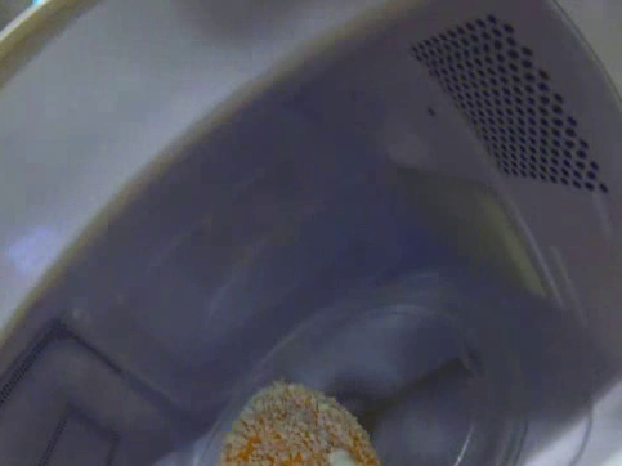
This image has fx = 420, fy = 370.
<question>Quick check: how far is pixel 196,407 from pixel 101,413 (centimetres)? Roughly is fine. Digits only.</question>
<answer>8</answer>
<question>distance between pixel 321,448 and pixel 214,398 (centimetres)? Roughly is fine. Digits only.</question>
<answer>21</answer>
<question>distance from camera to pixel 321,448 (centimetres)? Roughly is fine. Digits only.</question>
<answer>10</answer>
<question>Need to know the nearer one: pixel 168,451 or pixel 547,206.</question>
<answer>pixel 547,206</answer>
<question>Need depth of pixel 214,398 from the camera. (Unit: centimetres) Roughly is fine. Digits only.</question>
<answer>29</answer>
